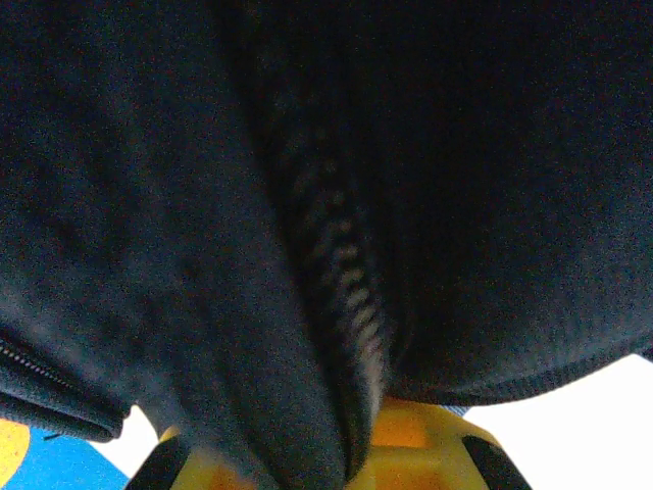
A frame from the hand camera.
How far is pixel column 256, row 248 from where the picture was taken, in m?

0.050 m.

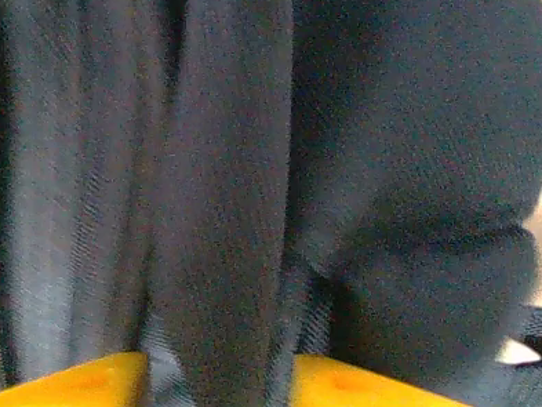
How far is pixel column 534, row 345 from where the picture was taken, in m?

0.165 m.

